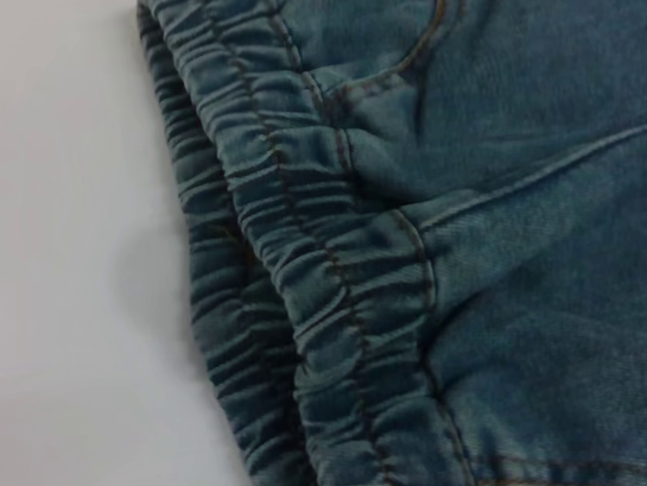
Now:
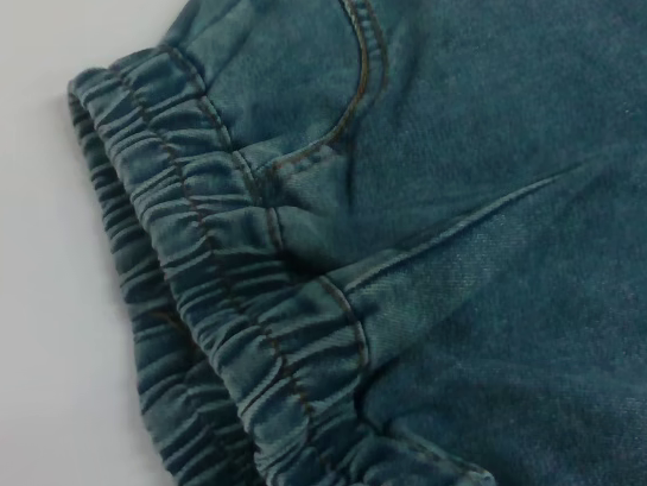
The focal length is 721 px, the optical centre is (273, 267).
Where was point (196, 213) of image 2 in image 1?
[263, 127]
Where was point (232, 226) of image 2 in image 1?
[299, 142]
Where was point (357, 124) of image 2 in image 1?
[431, 55]
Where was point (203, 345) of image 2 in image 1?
[266, 260]
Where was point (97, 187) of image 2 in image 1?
[162, 99]
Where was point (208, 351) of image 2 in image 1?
[271, 267]
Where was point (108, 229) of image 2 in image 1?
[170, 139]
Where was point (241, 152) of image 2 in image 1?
[311, 73]
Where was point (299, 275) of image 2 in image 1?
[365, 199]
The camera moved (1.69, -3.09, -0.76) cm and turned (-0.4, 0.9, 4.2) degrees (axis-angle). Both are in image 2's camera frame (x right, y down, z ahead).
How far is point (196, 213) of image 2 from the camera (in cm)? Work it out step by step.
Same point in image 1: (263, 127)
Lens distortion: small
With the camera's turn undone = (263, 127) rotated by (0.4, -0.9, -4.2) degrees = (241, 123)
Shift in y = 123 − 213 = -90 px
Pixels from centre = 123 − 267 = -144 px
Depth = (focal length × move down − pixels from centre × move ahead) / shift = (721 × (-3.09) − (-144) × (-0.76)) / (-90) = (-2227.89 − 109.44) / (-90) = -2337.33 / (-90) = 26.0 cm
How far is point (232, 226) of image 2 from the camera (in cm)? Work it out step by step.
Same point in image 1: (299, 142)
Lens distortion: small
With the camera's turn undone = (299, 142) rotated by (0.4, -0.9, -4.2) degrees = (278, 136)
Shift in y = 136 − 226 = -90 px
Pixels from centre = 136 − 267 = -131 px
Depth = (focal length × move down − pixels from centre × move ahead) / shift = (721 × (-3.09) − (-131) × (-0.76)) / (-90) = (-2227.89 − 99.56) / (-90) = -2327.45 / (-90) = 25.9 cm
